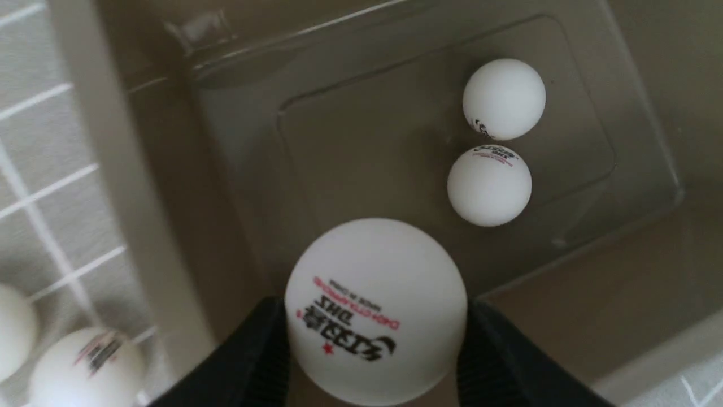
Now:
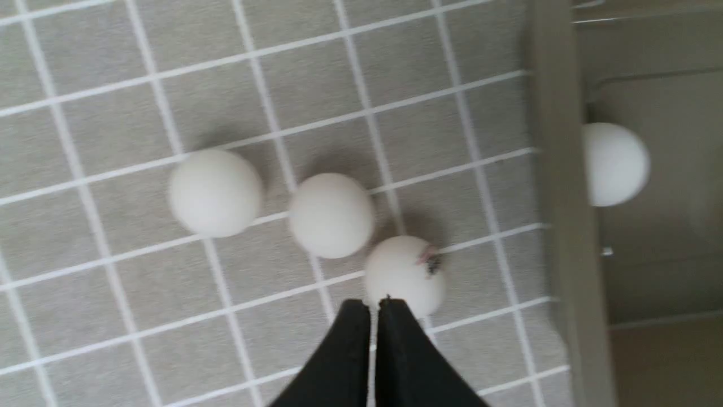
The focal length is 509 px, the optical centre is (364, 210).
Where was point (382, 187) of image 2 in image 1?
[61, 281]
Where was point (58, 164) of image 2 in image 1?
out of view
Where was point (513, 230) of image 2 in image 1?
hidden
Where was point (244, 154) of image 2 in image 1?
out of view
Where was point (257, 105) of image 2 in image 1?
out of view
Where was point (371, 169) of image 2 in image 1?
[42, 264]
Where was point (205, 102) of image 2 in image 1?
out of view
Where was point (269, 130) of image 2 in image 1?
out of view
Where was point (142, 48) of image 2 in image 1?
out of view
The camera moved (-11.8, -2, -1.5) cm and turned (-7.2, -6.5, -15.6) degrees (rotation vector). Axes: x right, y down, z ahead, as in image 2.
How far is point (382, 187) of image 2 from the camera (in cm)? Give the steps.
In image 1: (61, 281)
Lens distortion: small
With the camera's turn undone = (61, 281) rotated by (7.2, 6.5, 15.6) degrees = (135, 144)
Shift in x = 135 - 382 = -247 px
Pixels from centre = 135 - 364 = -229 px
Depth = (focal length · move right - pixels from centre · move ahead) / shift = (509 · (-11.8) - (-229) · (-1.5)) / (-247) = (-6006.2 - 343.5) / (-247) = -6349.7 / (-247) = 25.7 cm
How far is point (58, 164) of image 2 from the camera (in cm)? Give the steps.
In image 1: out of view, so can't triangulate
Estimated depth ≈ 24.1 cm
